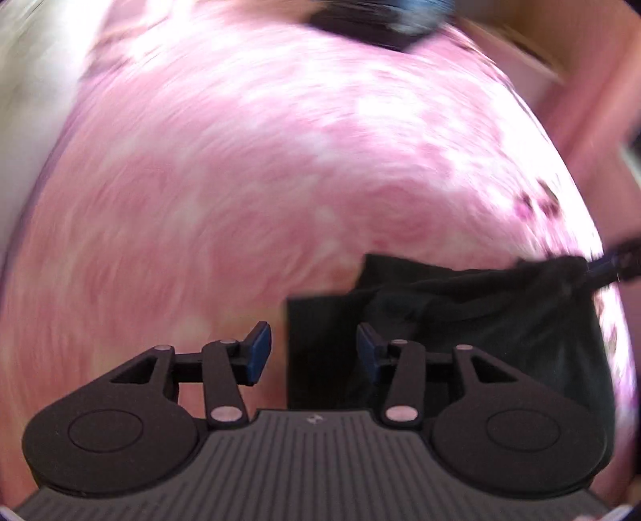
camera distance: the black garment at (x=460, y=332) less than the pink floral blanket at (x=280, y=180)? yes
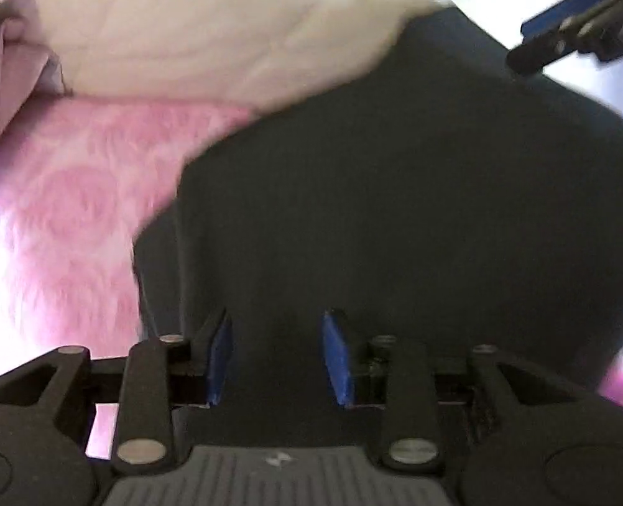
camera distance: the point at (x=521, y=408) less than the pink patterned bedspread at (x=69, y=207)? yes
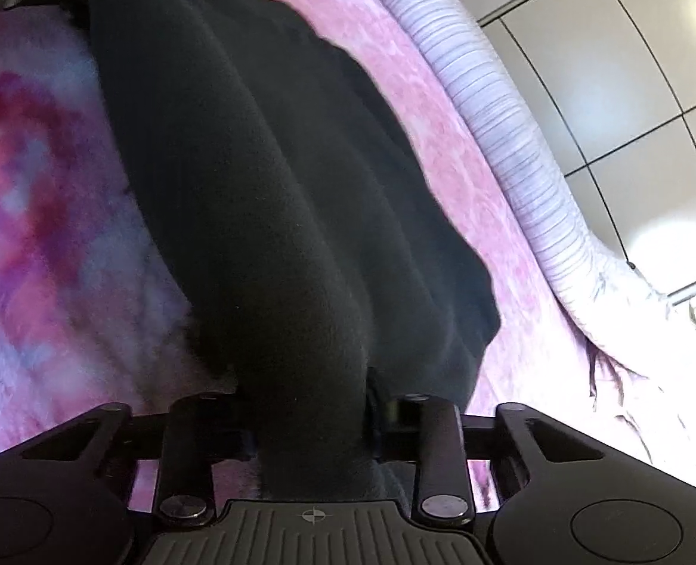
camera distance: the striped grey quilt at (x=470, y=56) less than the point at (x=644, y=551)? no
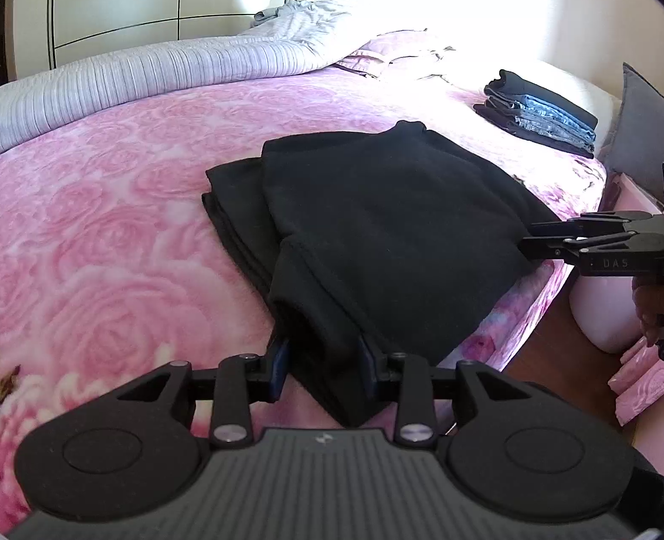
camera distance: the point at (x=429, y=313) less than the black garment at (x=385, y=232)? yes
